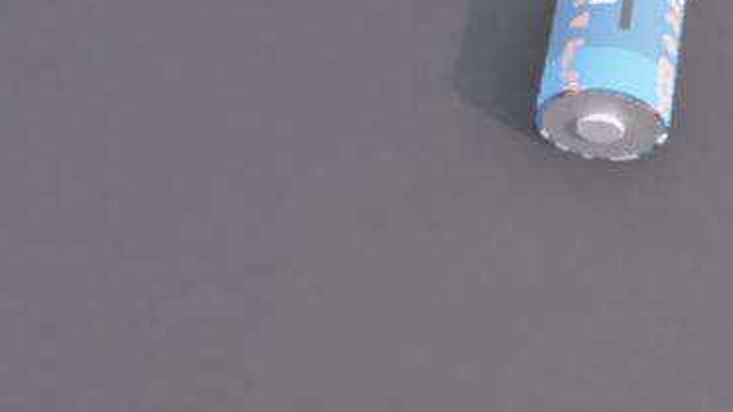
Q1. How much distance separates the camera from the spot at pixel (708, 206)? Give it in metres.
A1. 0.260

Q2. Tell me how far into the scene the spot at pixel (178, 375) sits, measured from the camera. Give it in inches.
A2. 8.9

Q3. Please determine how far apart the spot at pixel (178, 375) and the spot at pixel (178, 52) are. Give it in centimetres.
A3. 8.7

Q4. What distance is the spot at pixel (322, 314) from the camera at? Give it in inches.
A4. 9.3

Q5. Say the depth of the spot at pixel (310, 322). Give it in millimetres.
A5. 235

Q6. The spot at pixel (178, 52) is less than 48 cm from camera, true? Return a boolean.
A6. true

